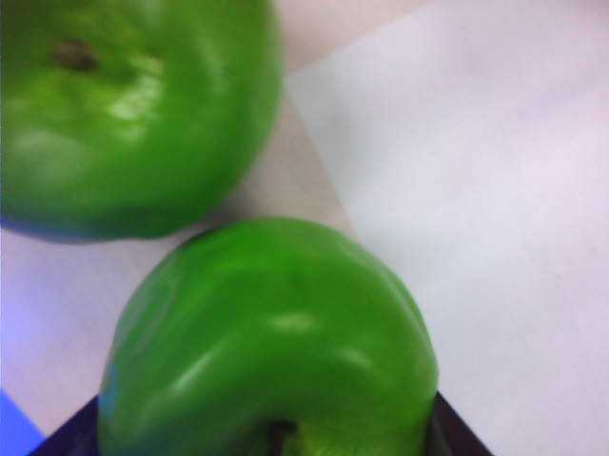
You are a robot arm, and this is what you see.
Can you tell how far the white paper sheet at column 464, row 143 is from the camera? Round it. Depth: 14 centimetres.
